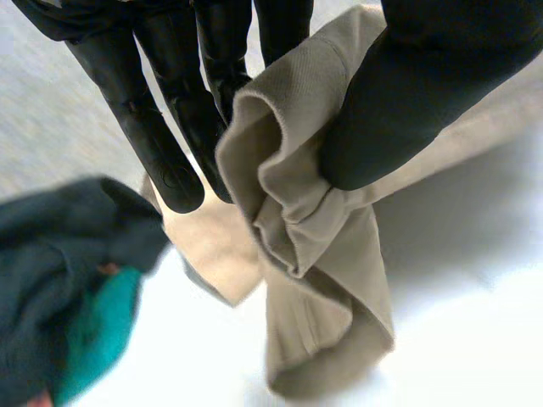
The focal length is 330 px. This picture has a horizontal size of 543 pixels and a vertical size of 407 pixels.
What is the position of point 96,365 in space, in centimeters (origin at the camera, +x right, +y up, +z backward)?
(-16.5, -14.9, -30.9)

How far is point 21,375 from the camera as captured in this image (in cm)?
27.5

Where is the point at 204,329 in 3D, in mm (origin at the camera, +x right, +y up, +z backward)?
(-63, -114, -307)

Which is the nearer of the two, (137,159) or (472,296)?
(472,296)

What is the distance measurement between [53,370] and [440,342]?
33.1 centimetres

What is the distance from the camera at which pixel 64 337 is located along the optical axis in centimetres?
31.9

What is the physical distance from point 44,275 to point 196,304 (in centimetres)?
14.2

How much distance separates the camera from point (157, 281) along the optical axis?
1.268 ft

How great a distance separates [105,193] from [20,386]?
0.651 feet

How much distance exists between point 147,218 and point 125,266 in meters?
0.063

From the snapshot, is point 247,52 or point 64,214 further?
point 247,52

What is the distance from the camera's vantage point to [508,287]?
271mm

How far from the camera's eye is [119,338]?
32.3 centimetres

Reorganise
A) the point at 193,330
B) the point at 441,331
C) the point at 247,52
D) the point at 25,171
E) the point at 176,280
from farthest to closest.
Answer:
the point at 247,52, the point at 25,171, the point at 176,280, the point at 193,330, the point at 441,331

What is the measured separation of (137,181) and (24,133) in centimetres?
21.9

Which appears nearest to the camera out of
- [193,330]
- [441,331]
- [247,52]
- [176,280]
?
[441,331]

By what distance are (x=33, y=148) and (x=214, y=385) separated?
23.33 inches

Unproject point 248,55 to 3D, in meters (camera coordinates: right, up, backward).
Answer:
(-0.058, 0.365, -0.801)

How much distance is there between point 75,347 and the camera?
0.321 meters

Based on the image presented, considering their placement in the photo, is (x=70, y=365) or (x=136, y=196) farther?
(x=136, y=196)

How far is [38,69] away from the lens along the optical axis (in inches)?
23.48

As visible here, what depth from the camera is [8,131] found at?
594mm

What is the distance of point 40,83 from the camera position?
0.603 m
